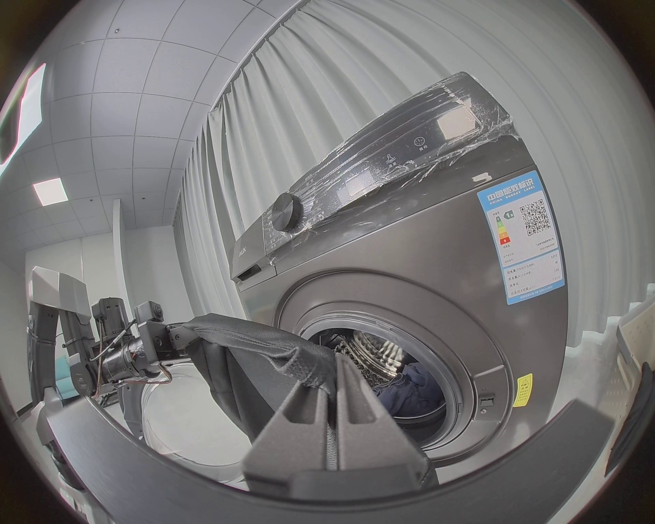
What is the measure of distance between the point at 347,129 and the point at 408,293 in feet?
2.848

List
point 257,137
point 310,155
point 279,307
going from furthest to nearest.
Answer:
point 257,137
point 310,155
point 279,307

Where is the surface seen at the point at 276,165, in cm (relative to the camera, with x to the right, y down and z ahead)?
(-31.8, -59.9, 99.8)

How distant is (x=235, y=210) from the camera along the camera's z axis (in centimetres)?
132.2

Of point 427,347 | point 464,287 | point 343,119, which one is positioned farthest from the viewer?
point 343,119

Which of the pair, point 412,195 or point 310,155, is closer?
point 412,195

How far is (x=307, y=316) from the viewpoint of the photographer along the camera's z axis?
0.996 ft

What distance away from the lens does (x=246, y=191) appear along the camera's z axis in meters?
1.203

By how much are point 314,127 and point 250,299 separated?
2.993 ft

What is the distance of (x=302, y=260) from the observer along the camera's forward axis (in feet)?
0.868

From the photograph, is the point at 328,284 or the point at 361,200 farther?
the point at 328,284

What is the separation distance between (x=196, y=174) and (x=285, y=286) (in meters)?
2.357

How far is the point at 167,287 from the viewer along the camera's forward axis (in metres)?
2.698

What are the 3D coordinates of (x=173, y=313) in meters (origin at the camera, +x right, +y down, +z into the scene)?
(-2.957, 0.979, 2.636)

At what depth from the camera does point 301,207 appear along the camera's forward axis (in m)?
0.243

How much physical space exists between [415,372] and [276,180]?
1.151 m

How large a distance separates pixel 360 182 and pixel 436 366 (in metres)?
0.234

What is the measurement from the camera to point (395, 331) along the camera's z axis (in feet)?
0.661

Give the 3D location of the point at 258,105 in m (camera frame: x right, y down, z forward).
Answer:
(-0.528, -1.193, 1.020)

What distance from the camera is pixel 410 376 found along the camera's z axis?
0.386 metres

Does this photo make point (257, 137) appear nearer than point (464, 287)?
No

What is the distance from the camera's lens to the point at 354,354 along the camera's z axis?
61.3 cm

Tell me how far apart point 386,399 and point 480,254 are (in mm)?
393
